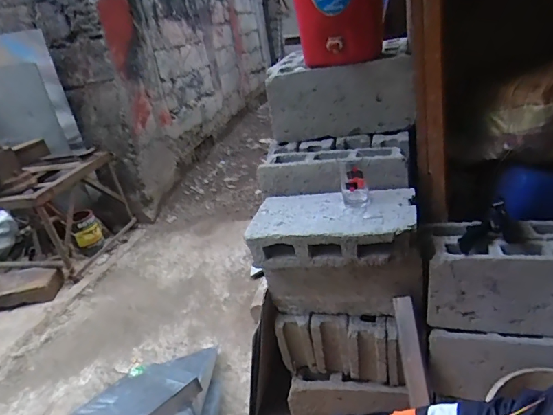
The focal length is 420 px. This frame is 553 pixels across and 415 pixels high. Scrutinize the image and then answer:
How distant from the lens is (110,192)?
256.0 cm

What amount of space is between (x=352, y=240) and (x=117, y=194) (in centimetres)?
206.0

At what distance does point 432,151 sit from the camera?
106.8cm

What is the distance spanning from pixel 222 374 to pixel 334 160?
90.7 centimetres

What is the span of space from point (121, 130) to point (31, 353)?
129.7cm

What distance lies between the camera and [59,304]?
2.07m

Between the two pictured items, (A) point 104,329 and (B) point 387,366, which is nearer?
(B) point 387,366

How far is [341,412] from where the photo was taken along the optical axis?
3.807 feet

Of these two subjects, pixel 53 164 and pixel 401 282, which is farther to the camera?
pixel 53 164

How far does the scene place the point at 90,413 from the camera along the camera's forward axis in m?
1.33

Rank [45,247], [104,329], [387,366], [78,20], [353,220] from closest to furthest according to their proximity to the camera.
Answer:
[353,220] < [387,366] < [104,329] < [78,20] < [45,247]

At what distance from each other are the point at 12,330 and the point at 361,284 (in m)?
1.68

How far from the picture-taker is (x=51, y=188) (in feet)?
6.96

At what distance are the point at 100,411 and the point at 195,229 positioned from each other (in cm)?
146.5

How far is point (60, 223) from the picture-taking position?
2439 millimetres

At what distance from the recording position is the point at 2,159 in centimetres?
209.7

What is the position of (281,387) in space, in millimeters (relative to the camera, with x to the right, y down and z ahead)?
(18, 541, 1250)

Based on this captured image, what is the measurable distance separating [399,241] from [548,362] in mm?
436

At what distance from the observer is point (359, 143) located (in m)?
1.18

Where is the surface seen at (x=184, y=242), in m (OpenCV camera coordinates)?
(-0.552, 0.213, 2.537)

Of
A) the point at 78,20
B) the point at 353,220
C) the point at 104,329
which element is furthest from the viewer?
the point at 78,20

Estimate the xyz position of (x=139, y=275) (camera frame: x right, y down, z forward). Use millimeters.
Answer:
(-726, 365, 2255)

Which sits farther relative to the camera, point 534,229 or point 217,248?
point 217,248
